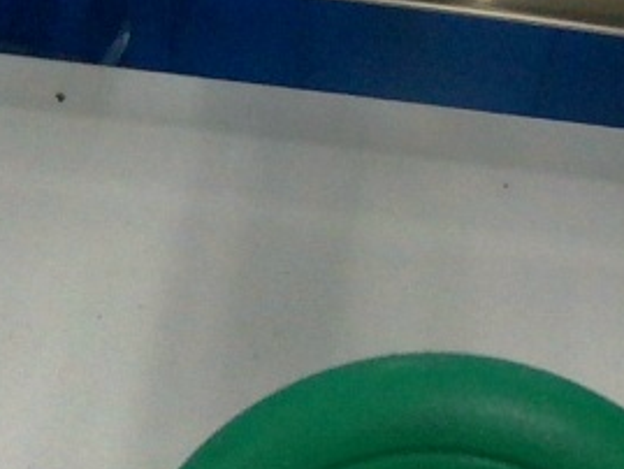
(1) Is point (x=379, y=451) more in the foreground than point (x=307, y=224)? (Y/N)
Solution: Y
(2) For this photo, is point (x=485, y=372) or point (x=179, y=400) closer to the camera?
Solution: point (x=485, y=372)
(3) What's the camera depth reading for point (x=421, y=386) (cm)?
Solution: 6.5cm
(4) Can you tell how far point (x=73, y=277) is from the camera (cm)?
Solution: 36.9cm
(5) Give an estimate of the distance between point (x=485, y=372) and point (x=179, y=400). In cm, please.
Solution: 27.7cm
(6) Please report the distance between the lens and point (x=553, y=170). In cm, please.
Solution: 42.1cm
